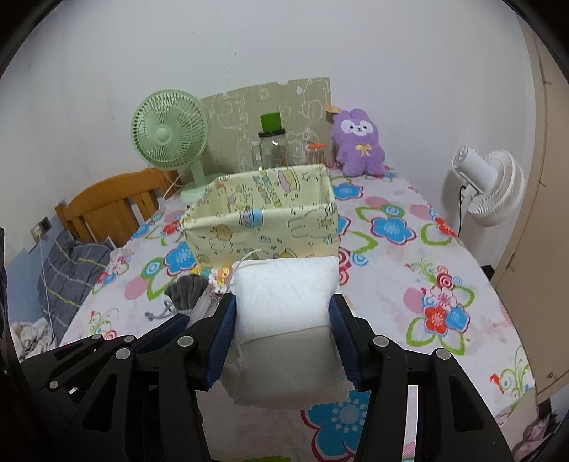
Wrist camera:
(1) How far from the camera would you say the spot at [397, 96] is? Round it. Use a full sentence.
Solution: The spot at [397, 96] appears at a camera distance of 50 cm.
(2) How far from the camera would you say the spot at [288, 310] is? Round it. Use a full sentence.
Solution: The spot at [288, 310] appears at a camera distance of 10 cm.
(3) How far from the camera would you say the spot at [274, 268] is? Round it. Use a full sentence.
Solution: The spot at [274, 268] appears at a camera distance of 12 cm.
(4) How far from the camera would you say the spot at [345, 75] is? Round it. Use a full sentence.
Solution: The spot at [345, 75] appears at a camera distance of 49 cm.
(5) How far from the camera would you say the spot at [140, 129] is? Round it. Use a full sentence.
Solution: The spot at [140, 129] appears at a camera distance of 40 cm.
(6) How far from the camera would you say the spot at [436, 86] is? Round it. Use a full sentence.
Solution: The spot at [436, 86] appears at a camera distance of 45 cm.
